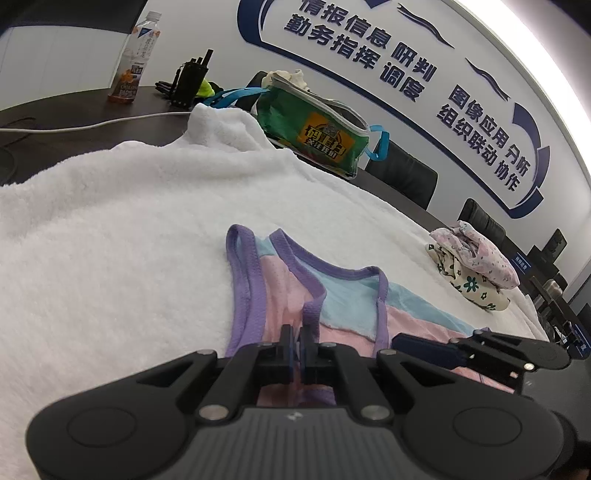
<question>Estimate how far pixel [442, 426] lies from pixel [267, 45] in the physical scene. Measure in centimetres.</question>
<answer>273.5</answer>
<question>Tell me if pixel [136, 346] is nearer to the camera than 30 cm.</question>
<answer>Yes.</answer>
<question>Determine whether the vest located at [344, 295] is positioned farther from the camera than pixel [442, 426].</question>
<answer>Yes.</answer>
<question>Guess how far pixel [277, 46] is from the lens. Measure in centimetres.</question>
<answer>187.0</answer>
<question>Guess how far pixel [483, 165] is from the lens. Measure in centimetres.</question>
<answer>232.0</answer>
